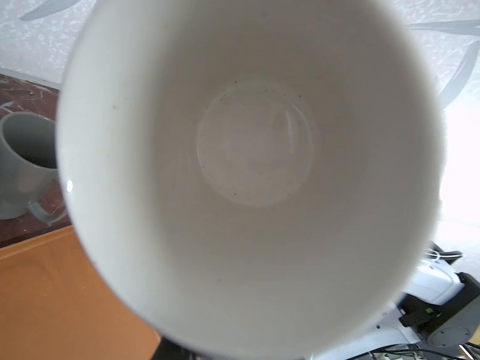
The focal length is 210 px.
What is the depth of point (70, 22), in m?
0.430
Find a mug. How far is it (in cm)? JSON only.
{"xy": [18, 177], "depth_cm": 23.4}
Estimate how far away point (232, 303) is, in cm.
6.3
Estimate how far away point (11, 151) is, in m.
0.217
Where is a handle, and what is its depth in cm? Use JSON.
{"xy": [49, 217], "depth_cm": 29.4}
